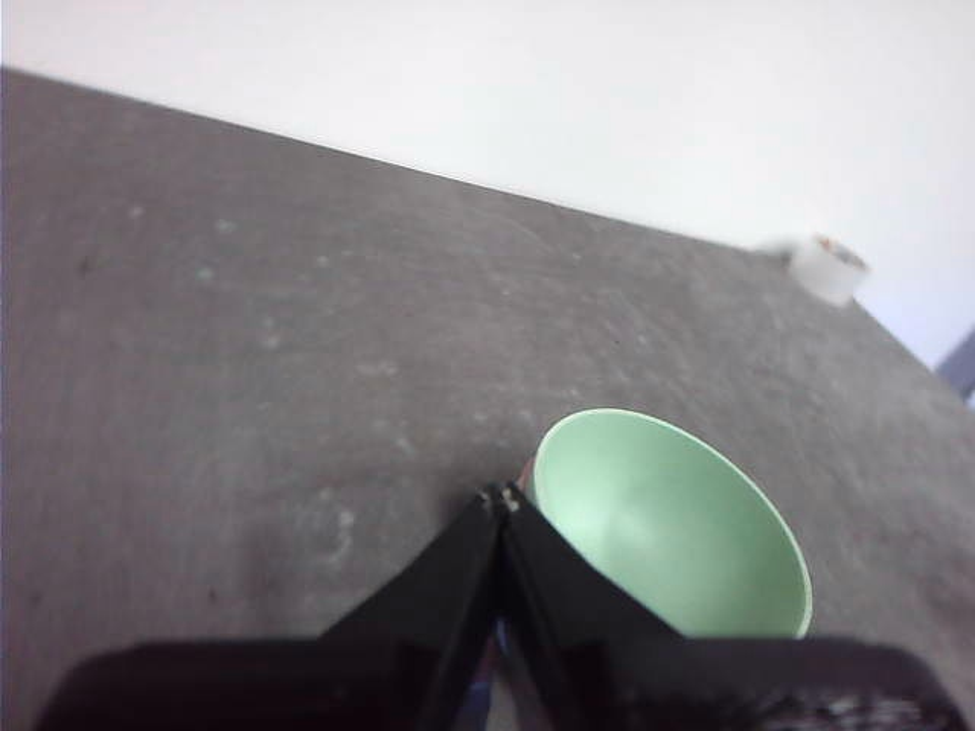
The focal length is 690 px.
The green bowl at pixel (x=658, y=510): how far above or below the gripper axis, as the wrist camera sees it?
down by 154 mm
